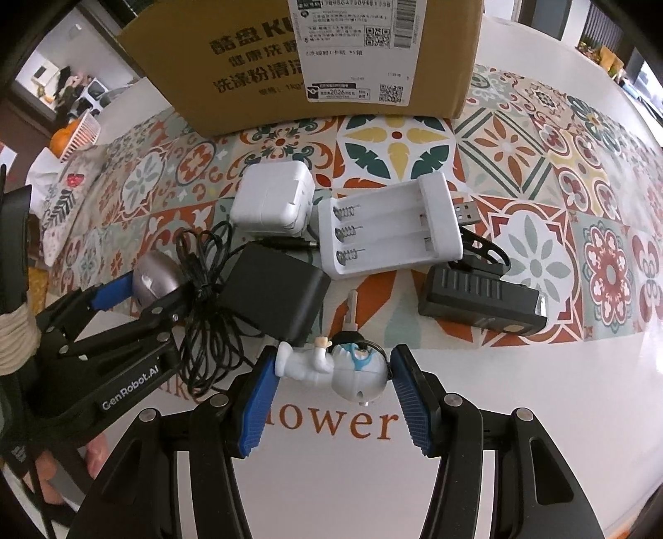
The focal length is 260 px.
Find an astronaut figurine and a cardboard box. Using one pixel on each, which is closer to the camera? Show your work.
Astronaut figurine: at (355, 373), depth ~ 10.1 cm
Cardboard box: at (212, 85), depth ~ 13.0 cm
Comparison: 10.1 < 13.0
Answer: astronaut figurine
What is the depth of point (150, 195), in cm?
20.5
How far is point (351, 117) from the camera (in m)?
0.175
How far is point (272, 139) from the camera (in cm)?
18.3
